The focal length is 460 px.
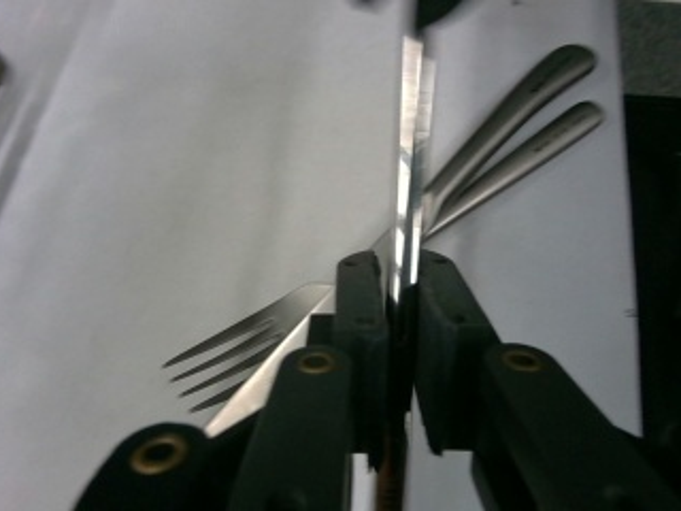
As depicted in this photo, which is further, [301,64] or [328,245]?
[301,64]

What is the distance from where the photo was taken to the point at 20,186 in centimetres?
18.8

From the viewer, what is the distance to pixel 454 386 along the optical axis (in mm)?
76

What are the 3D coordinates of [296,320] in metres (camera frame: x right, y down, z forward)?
(-0.015, 0.023, 0.164)

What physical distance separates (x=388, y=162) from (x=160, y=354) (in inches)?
4.39

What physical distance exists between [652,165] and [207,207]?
0.241 m

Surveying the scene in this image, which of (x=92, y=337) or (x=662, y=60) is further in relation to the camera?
(x=662, y=60)

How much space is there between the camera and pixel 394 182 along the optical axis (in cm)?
18.2

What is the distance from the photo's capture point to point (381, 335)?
77 mm

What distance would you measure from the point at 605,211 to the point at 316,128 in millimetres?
119

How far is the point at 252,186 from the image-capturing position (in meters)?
0.184

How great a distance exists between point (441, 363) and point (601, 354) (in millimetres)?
110

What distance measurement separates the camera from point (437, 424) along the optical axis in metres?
0.078

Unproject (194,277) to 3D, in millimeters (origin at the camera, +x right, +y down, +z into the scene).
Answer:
(-54, 8, 172)

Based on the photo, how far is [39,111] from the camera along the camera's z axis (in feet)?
0.653

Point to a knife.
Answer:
(411, 137)

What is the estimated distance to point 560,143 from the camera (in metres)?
0.181
